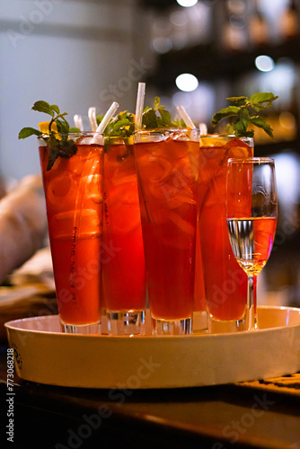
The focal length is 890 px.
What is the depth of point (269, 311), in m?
0.917
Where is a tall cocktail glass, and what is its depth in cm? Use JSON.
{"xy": [168, 223], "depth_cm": 80.5}
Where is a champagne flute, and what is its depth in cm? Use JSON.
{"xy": [251, 220], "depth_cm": 79.9}
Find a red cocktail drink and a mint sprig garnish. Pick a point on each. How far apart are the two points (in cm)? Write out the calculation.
Red cocktail drink: pixel (76, 228), depth: about 83.4 cm
Mint sprig garnish: pixel (52, 135), depth: about 82.6 cm
Gap in the image plane: about 9.0 cm
Depth gap = 83.4 - 82.6 = 0.8 cm
Distance = sqrt(gap in the image plane^2 + depth gap^2) = sqrt(9.0^2 + 0.8^2) = 9.0 cm
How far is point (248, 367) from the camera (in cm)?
72.6
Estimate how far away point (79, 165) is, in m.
0.837
